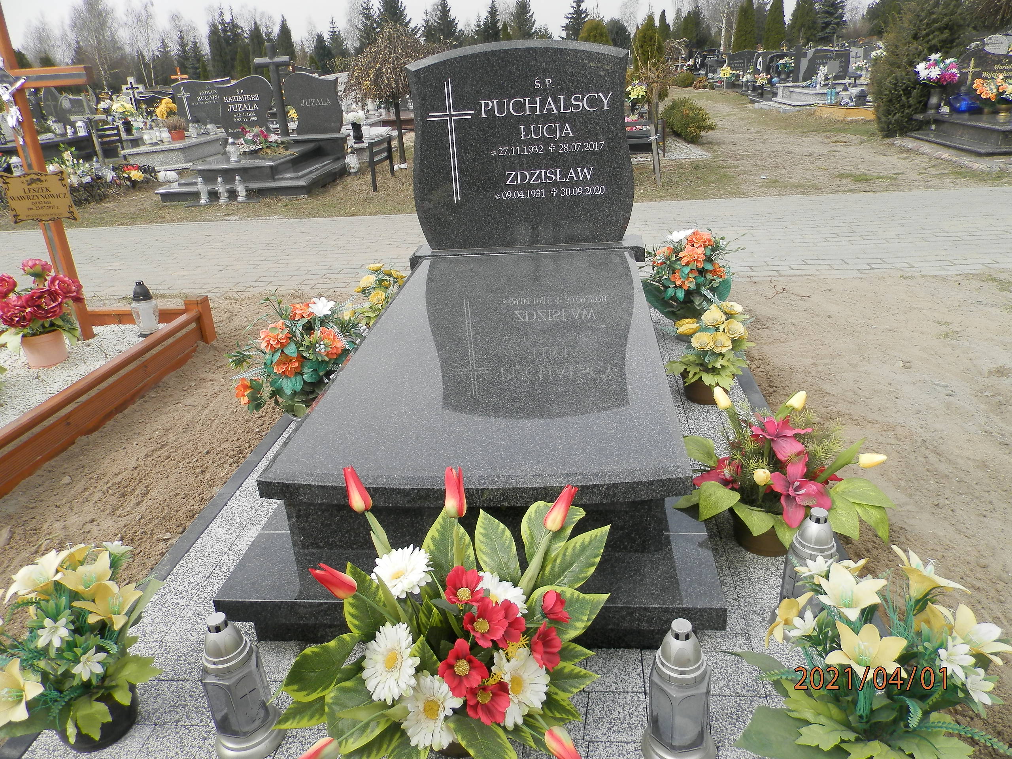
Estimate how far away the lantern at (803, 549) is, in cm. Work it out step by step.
Opposite edges: (780, 601), (841, 546)
Physical span ~ 15.8 cm
Apparent span = sqrt((841 - 780)**2 + (601 - 546)**2) = 82 px
Focal length ~ 730 px
Distance from the camera = focal length * physical span / apparent span = 730 * 15.8 / 82 = 140.7 cm
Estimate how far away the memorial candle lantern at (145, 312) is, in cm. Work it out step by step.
Opposite edges: (135, 281), (152, 333)
Physical span ~ 24.1 cm
Apparent span = sqrt((152 - 135)**2 + (333 - 281)**2) = 55 px
Distance from the camera = focal length * physical span / apparent span = 730 * 24.1 / 55 = 319.9 cm
